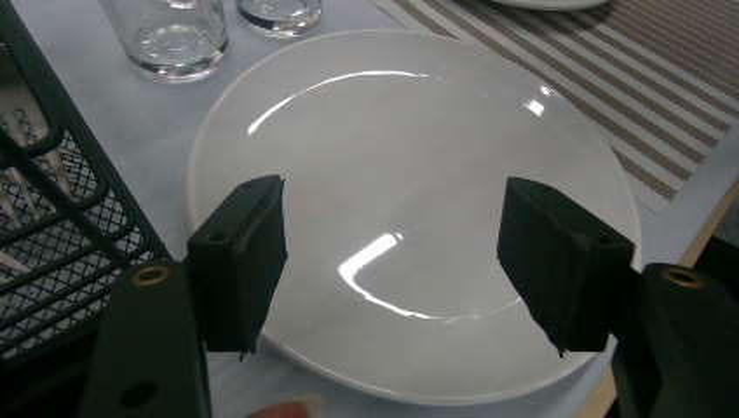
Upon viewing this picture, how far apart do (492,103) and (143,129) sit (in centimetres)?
19.4

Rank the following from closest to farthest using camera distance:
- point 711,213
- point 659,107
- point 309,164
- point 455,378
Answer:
point 455,378, point 309,164, point 711,213, point 659,107

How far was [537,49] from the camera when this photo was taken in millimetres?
278

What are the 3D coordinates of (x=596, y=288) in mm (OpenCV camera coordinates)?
(45, 16, 74)

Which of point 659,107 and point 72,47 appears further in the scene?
point 659,107

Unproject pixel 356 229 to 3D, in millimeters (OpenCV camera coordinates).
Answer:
(-6, 9, 174)

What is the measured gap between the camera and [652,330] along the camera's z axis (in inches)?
2.37

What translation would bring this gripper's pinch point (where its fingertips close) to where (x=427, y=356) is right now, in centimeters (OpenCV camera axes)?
(1.2, 5.3, 3.0)

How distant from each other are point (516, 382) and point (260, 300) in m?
0.10

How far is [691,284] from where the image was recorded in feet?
0.22

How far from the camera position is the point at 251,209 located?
0.275 feet

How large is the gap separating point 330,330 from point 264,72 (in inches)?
5.39

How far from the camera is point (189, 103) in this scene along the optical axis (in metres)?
0.21

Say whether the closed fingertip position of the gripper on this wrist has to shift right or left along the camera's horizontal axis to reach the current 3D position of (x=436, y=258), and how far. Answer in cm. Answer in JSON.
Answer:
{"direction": "right", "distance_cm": 2.0}

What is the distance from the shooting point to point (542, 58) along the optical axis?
27.2 cm

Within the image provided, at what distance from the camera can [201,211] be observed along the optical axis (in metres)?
0.15

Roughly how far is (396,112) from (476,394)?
0.15 m

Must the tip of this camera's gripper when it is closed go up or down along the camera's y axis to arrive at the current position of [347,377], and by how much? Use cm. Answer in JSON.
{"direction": "down", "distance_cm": 5.4}

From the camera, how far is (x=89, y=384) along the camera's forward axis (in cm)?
5.0

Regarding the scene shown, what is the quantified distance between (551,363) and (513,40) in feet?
0.77

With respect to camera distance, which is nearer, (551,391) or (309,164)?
(551,391)

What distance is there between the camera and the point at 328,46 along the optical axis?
0.710 ft

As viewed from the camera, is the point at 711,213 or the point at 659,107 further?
the point at 659,107

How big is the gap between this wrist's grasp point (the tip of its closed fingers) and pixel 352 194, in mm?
75

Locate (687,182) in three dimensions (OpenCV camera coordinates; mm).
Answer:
(188, -16, 222)

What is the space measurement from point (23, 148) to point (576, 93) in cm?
28.4

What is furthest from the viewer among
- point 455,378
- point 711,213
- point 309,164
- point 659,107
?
point 659,107
